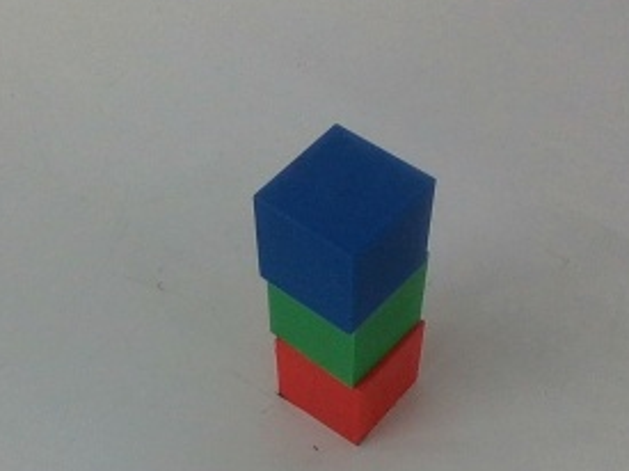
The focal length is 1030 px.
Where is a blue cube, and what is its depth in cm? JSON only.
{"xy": [341, 209], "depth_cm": 39.6}
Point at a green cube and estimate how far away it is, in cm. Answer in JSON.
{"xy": [346, 353], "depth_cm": 43.9}
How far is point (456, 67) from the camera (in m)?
0.640
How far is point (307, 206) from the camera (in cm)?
39.8
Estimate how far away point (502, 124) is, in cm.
60.9
